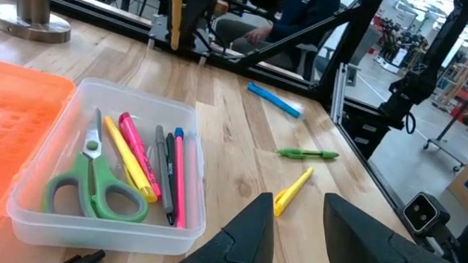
Distance between end-effector fingertips and the yellow marker at pixel x=129, y=159 in millimeters? No need to be exact. Number only.
=> 248
